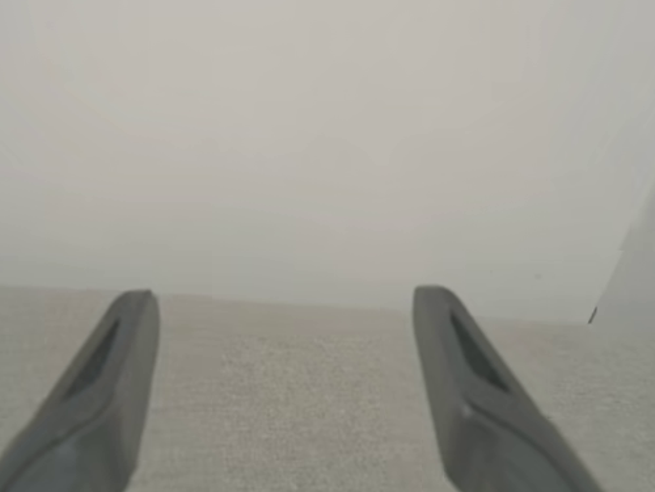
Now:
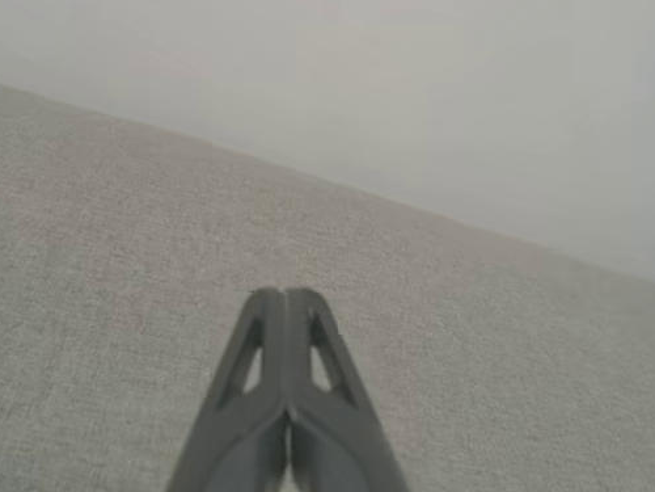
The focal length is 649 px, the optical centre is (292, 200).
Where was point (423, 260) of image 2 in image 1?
[268, 391]
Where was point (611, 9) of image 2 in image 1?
[427, 43]
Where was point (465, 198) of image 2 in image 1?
[328, 259]
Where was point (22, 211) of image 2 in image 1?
out of view
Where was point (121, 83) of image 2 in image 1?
out of view
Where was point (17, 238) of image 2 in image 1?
out of view
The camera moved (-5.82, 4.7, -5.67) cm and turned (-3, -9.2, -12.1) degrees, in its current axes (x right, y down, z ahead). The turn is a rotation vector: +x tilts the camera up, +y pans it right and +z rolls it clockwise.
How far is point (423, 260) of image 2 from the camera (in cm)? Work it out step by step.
In image 1: (268, 391)
Lens distortion: small
Without the rotation = (268, 391) rotated by (3, 9.2, 12.1) degrees = (336, 357)
Shift in y = 357 - 260 = 97 px
Pixels from centre = 357 - 200 = 157 px
Depth = (focal length * move down - pixels from centre * move ahead) / shift = (649 * 4.7 - 157 * (-5.67)) / 97 = (3050.3 - (-890.19)) / 97 = 3940.49 / 97 = 40.6 cm
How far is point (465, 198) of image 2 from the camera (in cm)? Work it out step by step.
In image 1: (328, 259)
Lens distortion: small
Without the rotation = (328, 259) rotated by (3, 9.2, 12.1) degrees = (423, 243)
Shift in y = 243 - 198 = 45 px
Pixels from centre = 243 - 200 = 43 px
Depth = (focal length * move down - pixels from centre * move ahead) / shift = (649 * 4.7 - 43 * (-5.67)) / 45 = (3050.3 - (-243.81)) / 45 = 3294.11 / 45 = 73.2 cm
